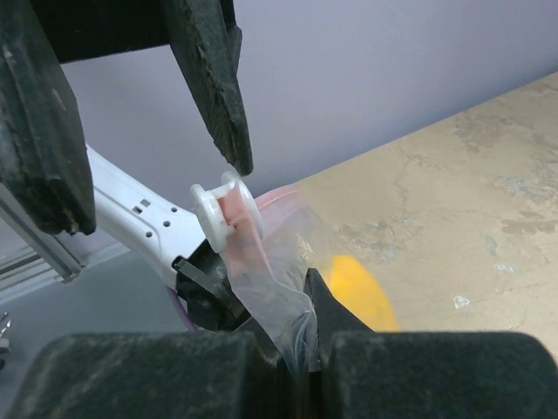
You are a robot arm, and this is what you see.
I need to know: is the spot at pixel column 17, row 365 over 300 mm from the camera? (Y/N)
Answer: Y
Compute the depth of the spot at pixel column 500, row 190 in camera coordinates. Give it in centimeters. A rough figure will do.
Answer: 50 cm
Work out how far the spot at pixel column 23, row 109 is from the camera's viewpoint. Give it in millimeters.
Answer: 63 mm
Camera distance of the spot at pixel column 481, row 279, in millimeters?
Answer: 409 mm
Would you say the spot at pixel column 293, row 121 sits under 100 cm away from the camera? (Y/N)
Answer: Y
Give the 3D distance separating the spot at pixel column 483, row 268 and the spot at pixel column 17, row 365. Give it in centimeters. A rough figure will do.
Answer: 61 cm
